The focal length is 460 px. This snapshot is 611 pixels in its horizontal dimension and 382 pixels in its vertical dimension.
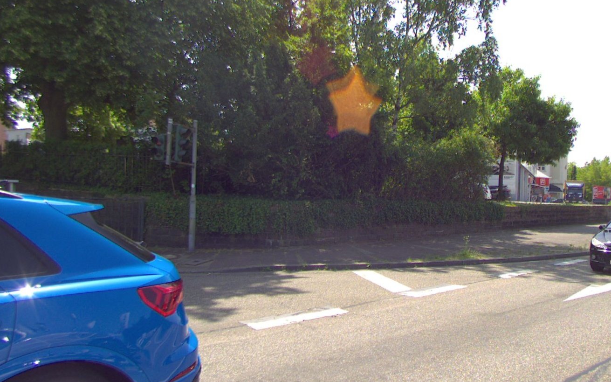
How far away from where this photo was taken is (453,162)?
1834cm

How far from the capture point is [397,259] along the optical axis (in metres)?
11.2

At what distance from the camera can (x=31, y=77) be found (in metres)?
14.6

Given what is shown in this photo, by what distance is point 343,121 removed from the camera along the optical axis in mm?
14387

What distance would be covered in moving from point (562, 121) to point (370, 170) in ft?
44.2

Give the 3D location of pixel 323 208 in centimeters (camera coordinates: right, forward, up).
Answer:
(56, 1426, -52)

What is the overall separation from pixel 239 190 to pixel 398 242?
5404mm

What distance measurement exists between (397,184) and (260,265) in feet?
28.7

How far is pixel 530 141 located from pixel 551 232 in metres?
6.69

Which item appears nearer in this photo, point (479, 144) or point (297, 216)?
point (297, 216)

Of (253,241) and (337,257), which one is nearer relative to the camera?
(337,257)

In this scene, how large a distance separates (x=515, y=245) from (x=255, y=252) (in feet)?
27.2

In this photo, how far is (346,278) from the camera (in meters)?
9.11

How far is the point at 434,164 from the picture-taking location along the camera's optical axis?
17526 mm

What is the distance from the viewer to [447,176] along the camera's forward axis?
18.4m

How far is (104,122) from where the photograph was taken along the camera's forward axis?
27.0 metres

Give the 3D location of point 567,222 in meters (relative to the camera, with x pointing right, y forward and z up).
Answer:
(15.05, 25.29, -1.74)

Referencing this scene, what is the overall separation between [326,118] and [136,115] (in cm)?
559

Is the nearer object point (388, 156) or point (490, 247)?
point (490, 247)

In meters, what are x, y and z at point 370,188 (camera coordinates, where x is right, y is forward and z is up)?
(2.23, 15.68, 0.08)

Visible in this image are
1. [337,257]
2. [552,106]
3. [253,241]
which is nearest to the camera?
[337,257]

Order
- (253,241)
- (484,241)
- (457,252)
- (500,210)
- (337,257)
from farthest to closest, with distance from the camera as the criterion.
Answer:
1. (500,210)
2. (484,241)
3. (253,241)
4. (457,252)
5. (337,257)

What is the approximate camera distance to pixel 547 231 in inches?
780
